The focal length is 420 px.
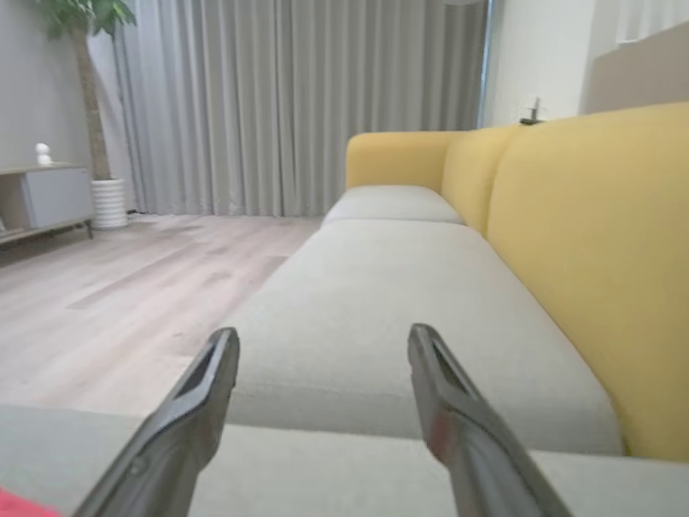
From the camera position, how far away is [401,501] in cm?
27.9

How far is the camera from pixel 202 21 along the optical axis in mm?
3431

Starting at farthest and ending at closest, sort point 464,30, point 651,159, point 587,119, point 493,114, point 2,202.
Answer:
1. point 464,30
2. point 493,114
3. point 2,202
4. point 587,119
5. point 651,159

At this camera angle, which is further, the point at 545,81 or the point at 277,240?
the point at 277,240

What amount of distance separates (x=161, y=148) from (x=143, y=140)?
18.2 centimetres

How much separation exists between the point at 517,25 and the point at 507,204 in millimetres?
1693

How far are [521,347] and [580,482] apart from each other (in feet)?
0.880

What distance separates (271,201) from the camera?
3697mm

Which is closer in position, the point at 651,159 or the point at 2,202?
the point at 651,159

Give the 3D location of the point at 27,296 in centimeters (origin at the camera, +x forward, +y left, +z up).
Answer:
(170.1, 136.3, -16.0)

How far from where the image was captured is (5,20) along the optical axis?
2.490 m

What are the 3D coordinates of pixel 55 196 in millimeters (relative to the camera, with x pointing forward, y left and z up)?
(2437, 1724, 377)

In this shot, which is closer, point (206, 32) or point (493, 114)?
point (493, 114)

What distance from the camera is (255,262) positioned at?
224.5 centimetres

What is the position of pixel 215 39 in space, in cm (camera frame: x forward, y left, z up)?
(344.7, 102.6, 172.6)

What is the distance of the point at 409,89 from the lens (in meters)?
3.416

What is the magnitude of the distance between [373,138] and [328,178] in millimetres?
910

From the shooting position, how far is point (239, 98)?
11.589ft

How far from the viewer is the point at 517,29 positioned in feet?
8.121

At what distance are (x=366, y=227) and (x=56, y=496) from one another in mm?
1128

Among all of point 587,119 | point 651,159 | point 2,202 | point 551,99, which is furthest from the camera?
point 2,202

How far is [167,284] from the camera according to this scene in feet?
6.179

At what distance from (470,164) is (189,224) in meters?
2.321
